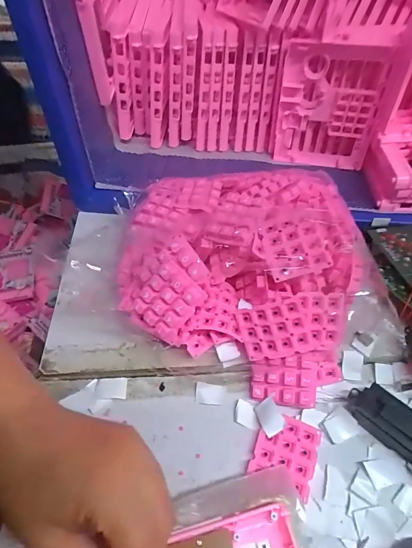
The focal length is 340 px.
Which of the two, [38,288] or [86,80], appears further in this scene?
[38,288]

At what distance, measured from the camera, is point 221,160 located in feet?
1.759

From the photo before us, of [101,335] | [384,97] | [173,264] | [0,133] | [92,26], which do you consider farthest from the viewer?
[0,133]

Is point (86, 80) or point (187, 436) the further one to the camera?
point (86, 80)

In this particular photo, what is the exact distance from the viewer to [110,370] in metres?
0.328

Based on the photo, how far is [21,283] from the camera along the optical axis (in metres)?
0.881

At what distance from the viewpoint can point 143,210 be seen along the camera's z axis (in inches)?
13.82

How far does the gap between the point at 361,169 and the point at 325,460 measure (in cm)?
40.4

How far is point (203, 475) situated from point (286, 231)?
0.727 feet

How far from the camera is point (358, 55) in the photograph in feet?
1.433

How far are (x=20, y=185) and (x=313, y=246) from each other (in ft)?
3.546

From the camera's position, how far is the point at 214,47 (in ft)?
1.449

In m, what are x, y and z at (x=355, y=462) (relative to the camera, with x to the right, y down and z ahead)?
(0.129, 0.163, 0.298)

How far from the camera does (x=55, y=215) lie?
43.00 inches

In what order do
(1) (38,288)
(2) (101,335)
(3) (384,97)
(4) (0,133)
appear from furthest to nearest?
1. (4) (0,133)
2. (1) (38,288)
3. (3) (384,97)
4. (2) (101,335)

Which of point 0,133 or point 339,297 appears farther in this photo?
point 0,133

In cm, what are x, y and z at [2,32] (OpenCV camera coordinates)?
(-103.7, -123.2, 175.9)

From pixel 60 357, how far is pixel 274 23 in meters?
0.468

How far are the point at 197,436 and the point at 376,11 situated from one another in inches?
20.44

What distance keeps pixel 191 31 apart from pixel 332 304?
0.364m

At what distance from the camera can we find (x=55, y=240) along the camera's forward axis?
3.473 ft

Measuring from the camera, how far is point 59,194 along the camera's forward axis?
3.588ft

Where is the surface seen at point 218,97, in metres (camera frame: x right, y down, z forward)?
(0.019, -0.257, 0.503)
